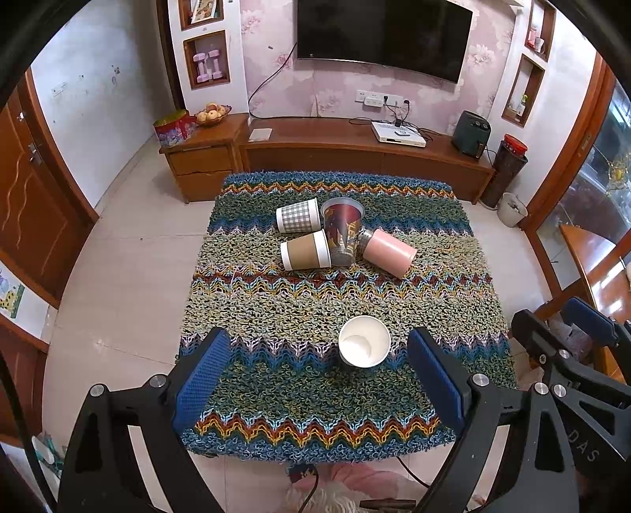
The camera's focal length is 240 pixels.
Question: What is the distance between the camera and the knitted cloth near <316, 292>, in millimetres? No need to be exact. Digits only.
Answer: 440

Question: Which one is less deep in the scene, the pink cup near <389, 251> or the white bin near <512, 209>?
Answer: pink cup

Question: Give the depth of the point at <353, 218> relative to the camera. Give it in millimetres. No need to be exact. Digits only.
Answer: 450

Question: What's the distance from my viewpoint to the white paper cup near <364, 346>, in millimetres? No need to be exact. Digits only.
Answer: 330

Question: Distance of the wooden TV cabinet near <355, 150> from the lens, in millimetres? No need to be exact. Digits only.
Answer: 1308

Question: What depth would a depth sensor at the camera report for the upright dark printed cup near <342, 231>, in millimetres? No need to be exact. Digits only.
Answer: 434

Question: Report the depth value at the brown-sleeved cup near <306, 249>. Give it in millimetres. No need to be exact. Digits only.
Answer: 420

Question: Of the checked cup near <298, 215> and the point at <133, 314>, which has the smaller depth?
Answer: checked cup near <298, 215>

